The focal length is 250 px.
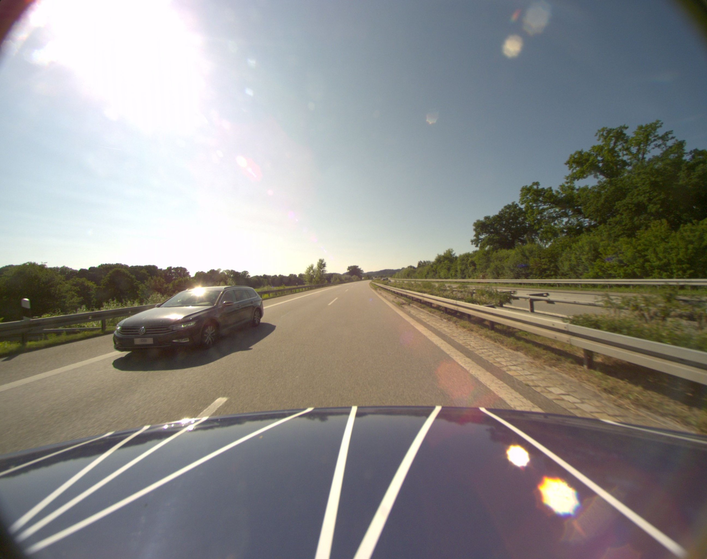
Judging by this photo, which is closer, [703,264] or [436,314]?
[436,314]

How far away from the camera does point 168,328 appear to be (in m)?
5.36

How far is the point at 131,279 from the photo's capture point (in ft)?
222

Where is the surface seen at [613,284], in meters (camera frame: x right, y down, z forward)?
(17.34, 0.15, 16.65)

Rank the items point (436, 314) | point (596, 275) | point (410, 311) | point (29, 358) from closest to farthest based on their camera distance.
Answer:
point (29, 358)
point (436, 314)
point (410, 311)
point (596, 275)

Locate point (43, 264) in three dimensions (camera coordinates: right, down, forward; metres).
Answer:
(-67.72, -3.87, 54.05)

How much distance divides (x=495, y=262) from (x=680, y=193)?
58.3 ft

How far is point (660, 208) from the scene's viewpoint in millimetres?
24132

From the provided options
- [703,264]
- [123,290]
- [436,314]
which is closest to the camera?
[436,314]

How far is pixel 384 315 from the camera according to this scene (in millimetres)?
11338

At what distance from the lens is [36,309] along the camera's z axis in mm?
42808

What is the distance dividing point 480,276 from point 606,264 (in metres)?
19.4

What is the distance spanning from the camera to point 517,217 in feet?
197

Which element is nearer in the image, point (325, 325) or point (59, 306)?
point (325, 325)

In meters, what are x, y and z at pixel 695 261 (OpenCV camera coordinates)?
(19.64, -1.22, 14.32)

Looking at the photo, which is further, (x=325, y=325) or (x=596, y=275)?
(x=596, y=275)

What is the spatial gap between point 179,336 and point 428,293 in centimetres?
1086

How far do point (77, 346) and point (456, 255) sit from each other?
54.4 m

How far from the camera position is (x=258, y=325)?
28.5 feet

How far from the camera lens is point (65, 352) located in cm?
629

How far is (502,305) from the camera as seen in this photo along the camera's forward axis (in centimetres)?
701

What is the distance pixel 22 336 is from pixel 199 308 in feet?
12.7

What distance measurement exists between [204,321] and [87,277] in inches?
3775
